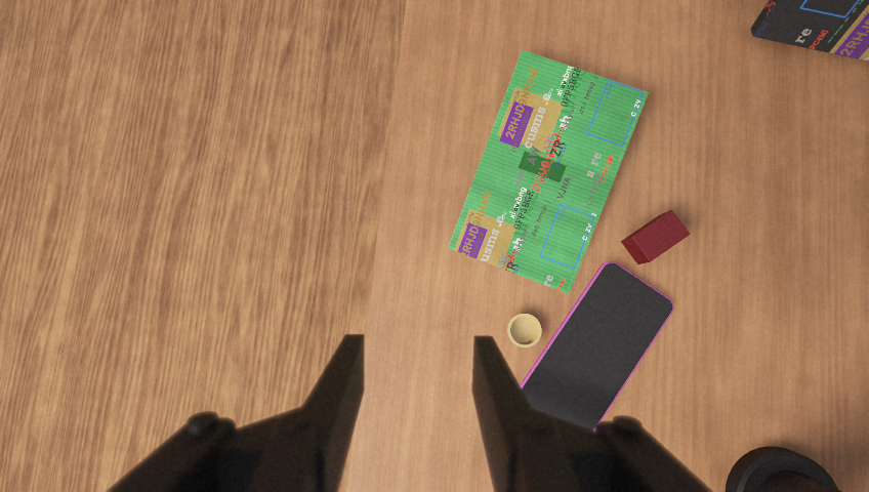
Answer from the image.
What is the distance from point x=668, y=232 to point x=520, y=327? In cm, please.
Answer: 16.1 cm.
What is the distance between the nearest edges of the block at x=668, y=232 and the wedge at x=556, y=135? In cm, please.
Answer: 3.0 cm.
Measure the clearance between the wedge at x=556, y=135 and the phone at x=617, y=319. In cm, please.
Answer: 0.9 cm.
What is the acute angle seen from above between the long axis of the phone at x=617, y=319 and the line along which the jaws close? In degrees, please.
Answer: 55°.
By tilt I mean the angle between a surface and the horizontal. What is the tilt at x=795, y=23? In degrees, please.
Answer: 60°.
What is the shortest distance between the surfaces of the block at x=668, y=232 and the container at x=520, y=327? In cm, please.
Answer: 11.2 cm.
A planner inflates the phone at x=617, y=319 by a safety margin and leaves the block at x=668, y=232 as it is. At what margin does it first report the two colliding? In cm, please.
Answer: 1.1 cm.
